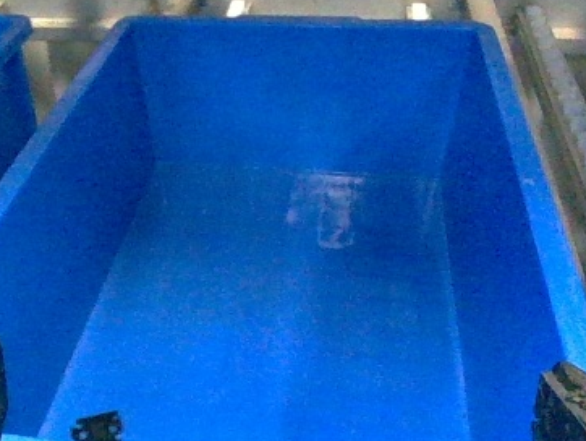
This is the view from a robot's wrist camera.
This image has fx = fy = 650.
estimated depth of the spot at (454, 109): 709 mm.
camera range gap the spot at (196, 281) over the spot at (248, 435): 129 mm.
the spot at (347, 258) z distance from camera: 636 mm.
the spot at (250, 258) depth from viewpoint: 630 mm.
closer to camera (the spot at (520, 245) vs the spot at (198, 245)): The spot at (520, 245).
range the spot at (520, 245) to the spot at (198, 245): 316 mm.
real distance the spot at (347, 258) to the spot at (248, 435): 220 mm.
